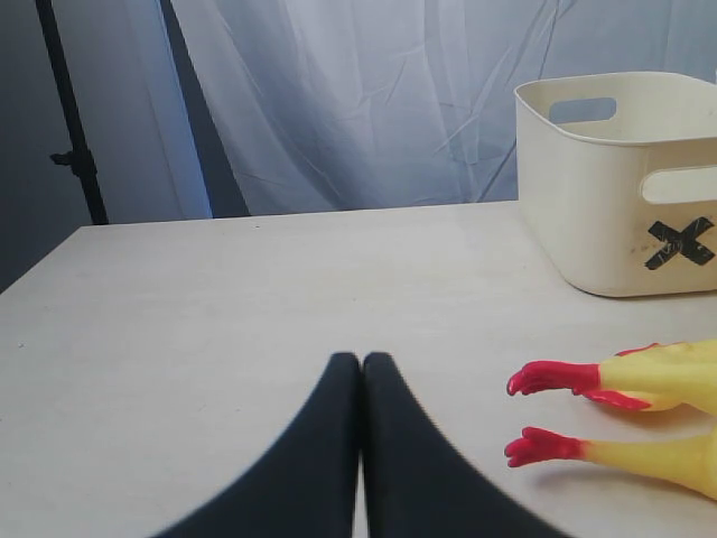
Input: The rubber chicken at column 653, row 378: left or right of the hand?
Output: right
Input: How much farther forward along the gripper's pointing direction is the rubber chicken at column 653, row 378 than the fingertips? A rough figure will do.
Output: 8 inches
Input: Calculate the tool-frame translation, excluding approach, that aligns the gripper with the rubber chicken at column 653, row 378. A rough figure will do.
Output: right: 7 inches, down: 5 inches
